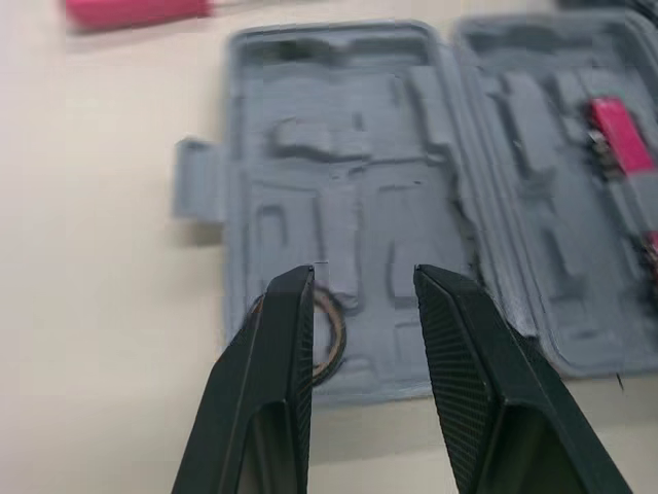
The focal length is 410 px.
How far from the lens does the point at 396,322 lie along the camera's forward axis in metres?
0.170

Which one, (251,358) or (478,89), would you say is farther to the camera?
(478,89)

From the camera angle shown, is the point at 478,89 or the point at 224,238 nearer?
the point at 224,238

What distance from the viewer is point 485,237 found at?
0.183m

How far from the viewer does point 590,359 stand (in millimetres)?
164

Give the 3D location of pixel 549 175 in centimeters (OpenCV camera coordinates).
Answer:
(10.8, -3.6, 19.9)

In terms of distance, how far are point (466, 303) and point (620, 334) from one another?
0.453 feet

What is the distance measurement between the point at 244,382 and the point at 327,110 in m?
0.175

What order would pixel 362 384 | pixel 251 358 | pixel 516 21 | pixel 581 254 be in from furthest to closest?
pixel 516 21
pixel 581 254
pixel 362 384
pixel 251 358

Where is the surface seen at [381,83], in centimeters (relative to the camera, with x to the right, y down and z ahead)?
(2.7, -8.9, 21.8)

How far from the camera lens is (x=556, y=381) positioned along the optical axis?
0.060 metres

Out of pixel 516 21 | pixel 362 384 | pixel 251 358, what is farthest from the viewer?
pixel 516 21

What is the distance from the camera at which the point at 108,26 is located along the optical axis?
0.237 metres

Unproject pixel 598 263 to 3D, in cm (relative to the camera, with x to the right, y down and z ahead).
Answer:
(12.3, 0.7, 18.4)

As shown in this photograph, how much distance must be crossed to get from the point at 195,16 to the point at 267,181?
0.131m

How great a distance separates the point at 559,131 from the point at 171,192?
0.200 metres

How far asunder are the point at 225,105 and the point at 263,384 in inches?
7.48

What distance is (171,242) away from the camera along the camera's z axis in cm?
18.7

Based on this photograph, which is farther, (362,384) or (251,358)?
(362,384)

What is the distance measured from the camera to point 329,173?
19.4 centimetres

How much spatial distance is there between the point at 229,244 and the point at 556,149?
0.549 ft

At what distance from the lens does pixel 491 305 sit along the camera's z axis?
73 mm

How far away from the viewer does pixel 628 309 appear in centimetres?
17.6
